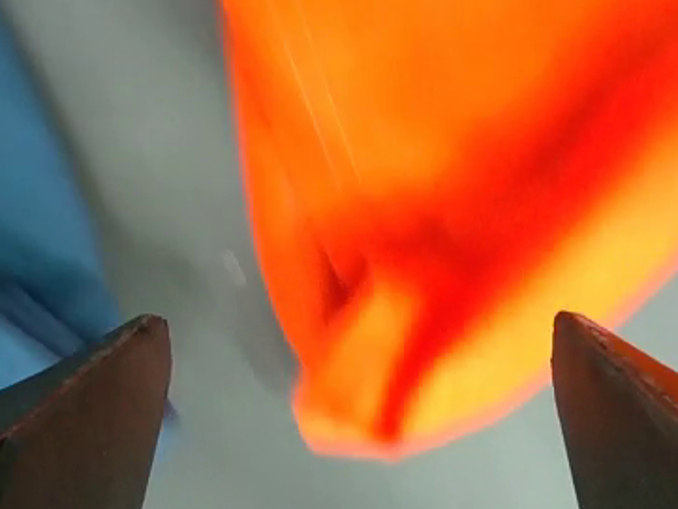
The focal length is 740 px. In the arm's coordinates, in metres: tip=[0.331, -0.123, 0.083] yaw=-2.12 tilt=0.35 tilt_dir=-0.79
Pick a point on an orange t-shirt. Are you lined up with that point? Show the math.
Orange t-shirt: pixel (541, 21)
Spot straight below the gripper: (341, 197)
Offset right in the picture ~ 0.051 m
Offset up in the picture ~ 0.047 m
Picture right, in the arm's axes = (cos(yaw), sin(yaw)) = (cos(-2.12), sin(-2.12)) = (-0.522, -0.853)
Picture up, in the arm's axes = (-sin(yaw), cos(yaw)) = (0.853, -0.522)
Move = offset right * picture right + offset up * picture up = 0.051 * (-0.522, -0.853) + 0.047 * (0.853, -0.522) = (0.013, -0.068) m
Target = tip + move = (0.331, -0.123) + (0.013, -0.068) = (0.344, -0.191) m
Distance to move = sqrt(0.013**2 + (-0.068)**2) = 0.069 m
Lined up (within 0.02 m)? 0.069 >= 0.02, so no
